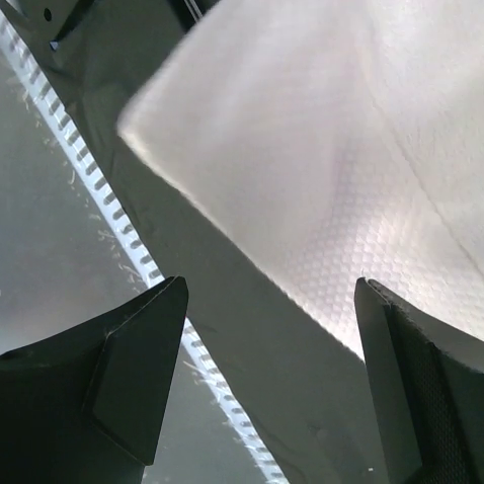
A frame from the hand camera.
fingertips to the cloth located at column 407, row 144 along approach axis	4.7 cm.
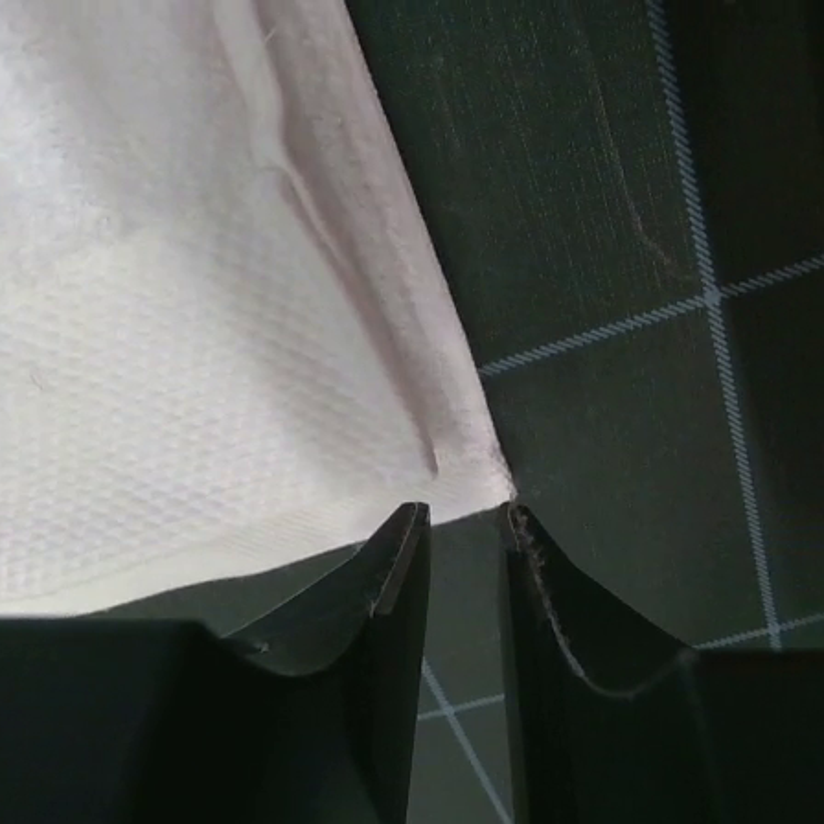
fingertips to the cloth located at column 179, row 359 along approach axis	4.3 cm.
